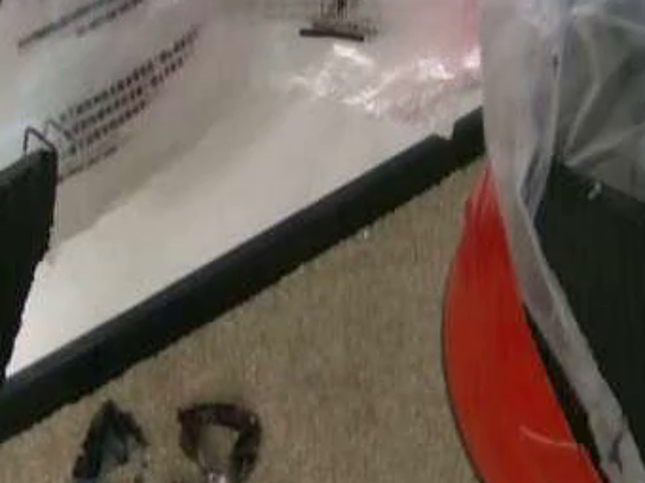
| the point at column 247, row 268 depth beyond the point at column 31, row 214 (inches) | 16.5 |
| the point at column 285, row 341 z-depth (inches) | 21.0 |
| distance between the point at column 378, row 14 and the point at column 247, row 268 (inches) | 9.2 |
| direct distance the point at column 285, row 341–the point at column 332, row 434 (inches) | 2.8 |
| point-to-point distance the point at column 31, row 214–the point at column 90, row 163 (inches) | 7.8 |
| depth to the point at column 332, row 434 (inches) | 19.8 |
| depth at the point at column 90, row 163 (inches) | 11.6 |
